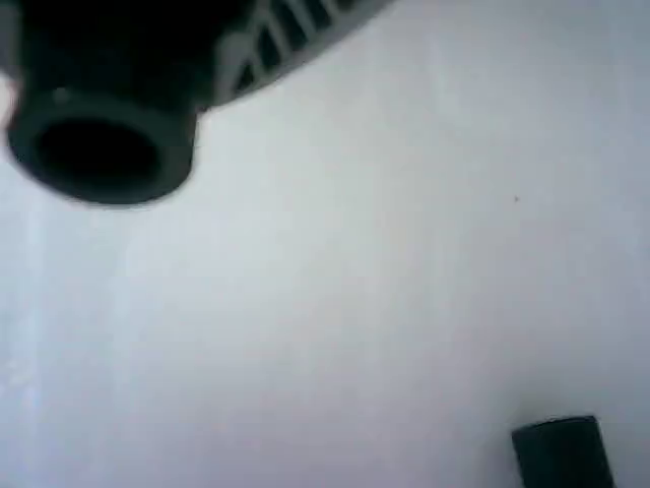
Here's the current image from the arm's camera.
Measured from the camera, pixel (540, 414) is twenty-three centimetres away.
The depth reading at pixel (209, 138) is twenty-two centimetres.
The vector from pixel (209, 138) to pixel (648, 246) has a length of twenty-one centimetres.
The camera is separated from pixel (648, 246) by twenty-one centimetres.
